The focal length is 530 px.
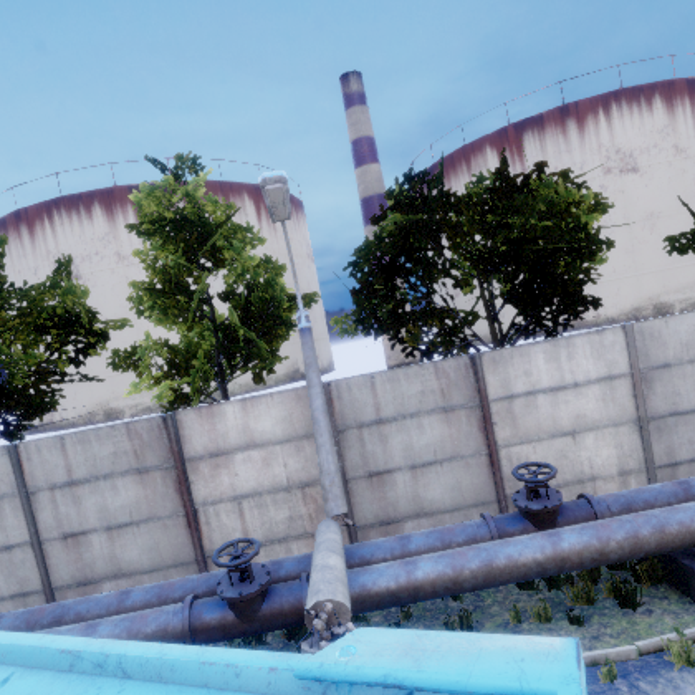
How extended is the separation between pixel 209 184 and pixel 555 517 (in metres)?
76.4

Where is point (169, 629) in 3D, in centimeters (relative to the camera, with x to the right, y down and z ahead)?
(-235, 374, 679)

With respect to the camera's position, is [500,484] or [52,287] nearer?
[500,484]

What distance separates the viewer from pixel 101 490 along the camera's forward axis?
9.63 meters

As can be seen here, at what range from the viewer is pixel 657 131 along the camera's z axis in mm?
72798

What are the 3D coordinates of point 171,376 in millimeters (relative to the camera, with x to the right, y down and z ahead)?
(-5171, 883, 15416)

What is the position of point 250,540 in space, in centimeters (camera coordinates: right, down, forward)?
(-133, 266, 713)

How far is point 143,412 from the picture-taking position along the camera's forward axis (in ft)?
234

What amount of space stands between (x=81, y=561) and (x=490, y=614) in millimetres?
7364

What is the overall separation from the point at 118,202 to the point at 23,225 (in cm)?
1386

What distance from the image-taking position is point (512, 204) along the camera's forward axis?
43.3 ft

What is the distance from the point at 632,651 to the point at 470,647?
5.23 metres

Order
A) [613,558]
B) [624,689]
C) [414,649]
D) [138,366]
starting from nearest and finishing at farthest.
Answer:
[414,649] < [624,689] < [613,558] < [138,366]

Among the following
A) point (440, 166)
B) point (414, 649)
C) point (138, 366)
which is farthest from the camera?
point (138, 366)

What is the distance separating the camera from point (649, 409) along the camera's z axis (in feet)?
33.2

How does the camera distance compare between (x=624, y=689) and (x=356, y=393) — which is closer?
(x=624, y=689)

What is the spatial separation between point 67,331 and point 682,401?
46.9ft

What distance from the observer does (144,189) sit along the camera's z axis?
15.0 meters

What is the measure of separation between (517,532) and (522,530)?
0.26 ft

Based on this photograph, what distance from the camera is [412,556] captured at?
7.84m

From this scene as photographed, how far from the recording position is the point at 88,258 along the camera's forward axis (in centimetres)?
7109

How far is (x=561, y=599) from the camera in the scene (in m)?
7.81

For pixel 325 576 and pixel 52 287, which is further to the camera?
pixel 52 287
